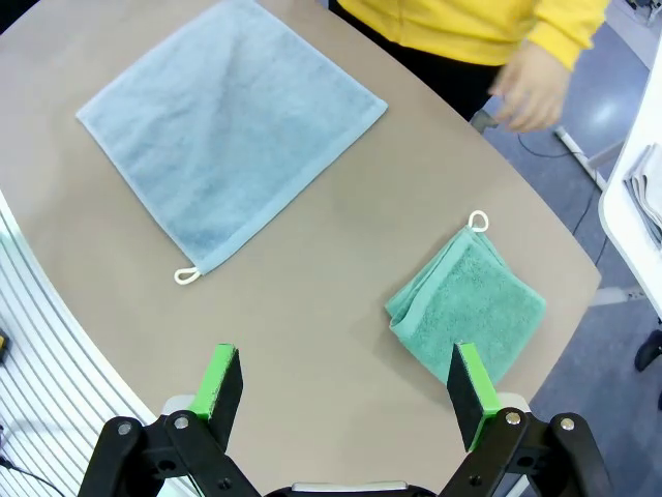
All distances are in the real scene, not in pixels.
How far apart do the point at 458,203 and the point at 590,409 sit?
5.070 ft

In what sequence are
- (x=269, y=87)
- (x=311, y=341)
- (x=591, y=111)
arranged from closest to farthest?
(x=311, y=341), (x=269, y=87), (x=591, y=111)

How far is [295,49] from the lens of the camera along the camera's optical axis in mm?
514

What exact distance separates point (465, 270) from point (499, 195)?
0.138 m

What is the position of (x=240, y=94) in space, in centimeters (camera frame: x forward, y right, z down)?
(48.8, -13.0, -22.3)

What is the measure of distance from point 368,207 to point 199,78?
12.31 inches

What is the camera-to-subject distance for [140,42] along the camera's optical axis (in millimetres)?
491

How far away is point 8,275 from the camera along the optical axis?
0.517 meters

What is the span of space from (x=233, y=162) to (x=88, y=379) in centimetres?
43.1

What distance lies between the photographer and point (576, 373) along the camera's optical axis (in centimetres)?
137.3

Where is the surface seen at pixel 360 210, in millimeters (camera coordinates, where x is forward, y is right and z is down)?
(476, 35, -54)

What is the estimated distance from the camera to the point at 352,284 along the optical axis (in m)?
0.456

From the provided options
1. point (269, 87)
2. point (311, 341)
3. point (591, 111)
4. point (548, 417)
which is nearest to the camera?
point (311, 341)

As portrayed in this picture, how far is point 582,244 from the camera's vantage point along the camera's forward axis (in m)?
1.494

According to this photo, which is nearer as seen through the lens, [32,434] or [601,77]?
[32,434]

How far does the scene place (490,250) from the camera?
1.590ft

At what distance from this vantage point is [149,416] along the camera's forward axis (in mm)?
510

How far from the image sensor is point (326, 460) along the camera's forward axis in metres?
0.411

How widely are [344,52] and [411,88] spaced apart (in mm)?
116

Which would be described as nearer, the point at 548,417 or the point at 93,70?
the point at 93,70

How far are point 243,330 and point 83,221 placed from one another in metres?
0.268

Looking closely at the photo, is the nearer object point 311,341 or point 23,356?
point 311,341

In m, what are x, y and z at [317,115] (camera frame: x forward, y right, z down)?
(0.494, -0.022, -0.190)
